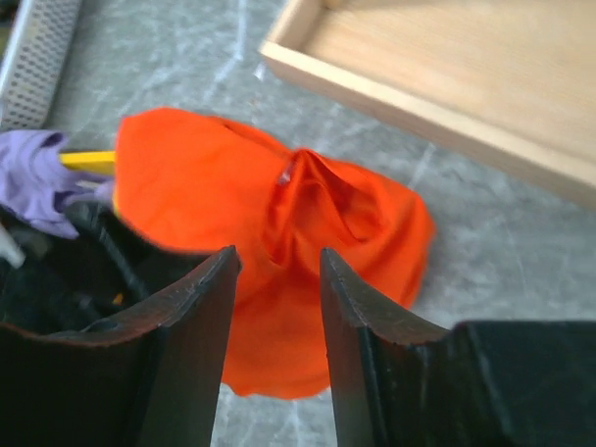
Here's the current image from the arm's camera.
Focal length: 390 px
the purple garment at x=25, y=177 left/right from fingers	Left 303 mm.
camera range to the purple garment	443 mm.
